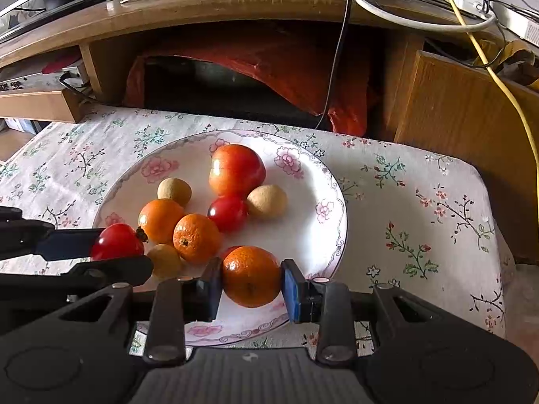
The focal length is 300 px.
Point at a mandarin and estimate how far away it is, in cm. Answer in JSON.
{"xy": [252, 276], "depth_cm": 12.5}
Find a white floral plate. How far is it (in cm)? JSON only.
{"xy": [322, 207], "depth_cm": 20.0}
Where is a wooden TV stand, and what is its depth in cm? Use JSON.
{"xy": [207, 6], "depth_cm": 24.2}
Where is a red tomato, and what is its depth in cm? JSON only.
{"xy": [117, 241], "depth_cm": 15.7}
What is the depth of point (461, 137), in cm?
22.9
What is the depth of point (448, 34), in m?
0.192
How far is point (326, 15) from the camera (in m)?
0.228
